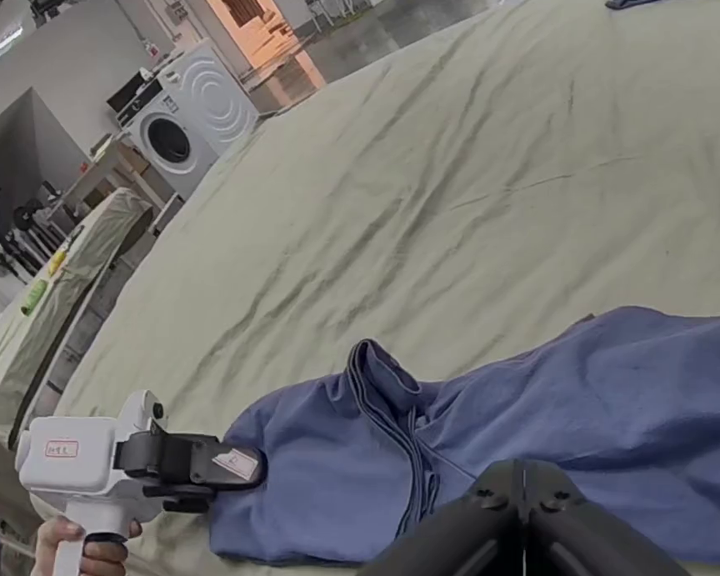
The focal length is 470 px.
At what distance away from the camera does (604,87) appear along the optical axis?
0.459 meters

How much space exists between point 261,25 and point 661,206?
833.5cm

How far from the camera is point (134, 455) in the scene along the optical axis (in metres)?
0.344

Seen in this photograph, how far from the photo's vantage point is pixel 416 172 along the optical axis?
1.846 feet

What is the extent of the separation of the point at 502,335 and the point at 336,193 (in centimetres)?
40.0

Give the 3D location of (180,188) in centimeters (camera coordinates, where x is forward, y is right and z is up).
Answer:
(327.4, -131.1, 66.8)

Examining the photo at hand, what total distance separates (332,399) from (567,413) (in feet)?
0.534

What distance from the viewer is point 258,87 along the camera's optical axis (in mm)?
5869

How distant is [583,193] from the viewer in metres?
0.366

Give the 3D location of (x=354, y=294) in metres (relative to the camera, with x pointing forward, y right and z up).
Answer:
(0.469, -0.006, -0.006)

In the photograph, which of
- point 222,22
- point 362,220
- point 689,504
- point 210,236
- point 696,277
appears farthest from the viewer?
point 222,22

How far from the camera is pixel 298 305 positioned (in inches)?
20.41

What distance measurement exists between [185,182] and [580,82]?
3.148 metres

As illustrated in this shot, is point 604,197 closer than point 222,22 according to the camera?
Yes

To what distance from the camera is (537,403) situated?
0.753ft

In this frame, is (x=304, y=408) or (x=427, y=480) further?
(x=304, y=408)

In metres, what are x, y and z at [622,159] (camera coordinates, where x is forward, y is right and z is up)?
(0.364, 0.228, 0.117)

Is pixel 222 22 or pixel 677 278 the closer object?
pixel 677 278

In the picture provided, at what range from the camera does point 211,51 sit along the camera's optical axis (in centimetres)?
297.1

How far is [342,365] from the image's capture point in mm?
411

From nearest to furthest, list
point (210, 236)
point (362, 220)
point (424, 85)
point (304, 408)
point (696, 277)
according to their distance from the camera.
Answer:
point (696, 277), point (304, 408), point (362, 220), point (424, 85), point (210, 236)

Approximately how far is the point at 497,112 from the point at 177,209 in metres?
3.497

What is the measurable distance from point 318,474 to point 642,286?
25.5cm
